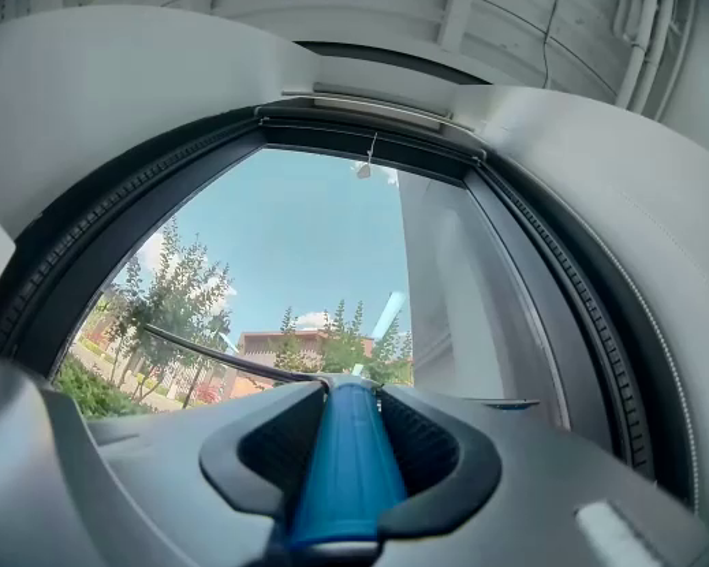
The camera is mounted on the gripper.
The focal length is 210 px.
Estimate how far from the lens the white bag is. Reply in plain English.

I'd need a view that shows the white bag, and this one doesn't.

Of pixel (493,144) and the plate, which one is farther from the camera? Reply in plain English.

I don't see any plate in this image.

